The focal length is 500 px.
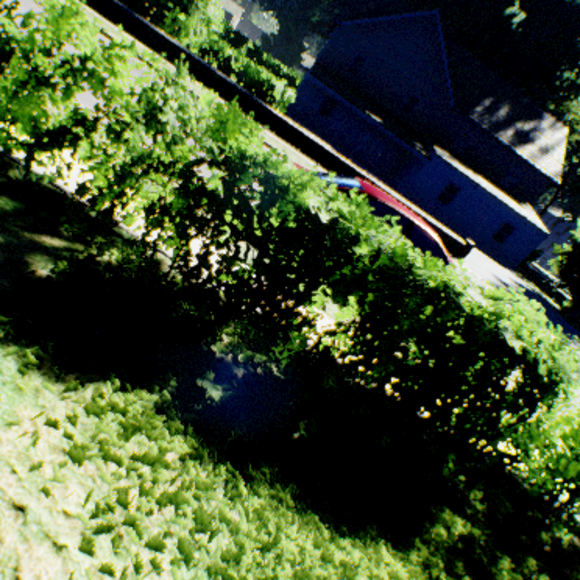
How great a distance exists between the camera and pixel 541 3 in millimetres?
46584

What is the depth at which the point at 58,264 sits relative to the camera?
4.15m

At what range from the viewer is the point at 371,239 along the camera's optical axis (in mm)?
4575

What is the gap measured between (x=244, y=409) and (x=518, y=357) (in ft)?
8.57

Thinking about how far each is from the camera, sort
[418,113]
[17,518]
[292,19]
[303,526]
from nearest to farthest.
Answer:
[17,518] → [303,526] → [418,113] → [292,19]

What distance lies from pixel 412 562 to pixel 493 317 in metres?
2.20

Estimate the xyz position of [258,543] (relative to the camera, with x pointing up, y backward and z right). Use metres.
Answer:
(-1.54, -3.10, -0.21)

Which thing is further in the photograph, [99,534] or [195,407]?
[195,407]

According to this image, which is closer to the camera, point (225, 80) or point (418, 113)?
point (225, 80)

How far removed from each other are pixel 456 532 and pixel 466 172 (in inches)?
1363

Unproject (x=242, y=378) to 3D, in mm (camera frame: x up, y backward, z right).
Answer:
(-798, -4573, -449)

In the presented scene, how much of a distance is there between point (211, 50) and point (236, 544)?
19653 millimetres

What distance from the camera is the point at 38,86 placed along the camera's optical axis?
3.78m

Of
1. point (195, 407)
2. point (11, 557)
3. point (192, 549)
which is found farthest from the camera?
point (195, 407)

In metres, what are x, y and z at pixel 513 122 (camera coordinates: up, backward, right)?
(13.31, -40.47, 17.50)

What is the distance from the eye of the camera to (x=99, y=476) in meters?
2.84

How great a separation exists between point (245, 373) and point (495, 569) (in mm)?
2733

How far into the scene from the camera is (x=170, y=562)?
2722 millimetres

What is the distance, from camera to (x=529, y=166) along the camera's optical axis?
39628 mm

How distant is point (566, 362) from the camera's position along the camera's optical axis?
16.7 ft

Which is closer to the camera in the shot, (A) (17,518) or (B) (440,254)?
(A) (17,518)

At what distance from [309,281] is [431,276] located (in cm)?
108

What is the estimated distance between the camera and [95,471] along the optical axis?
287 cm
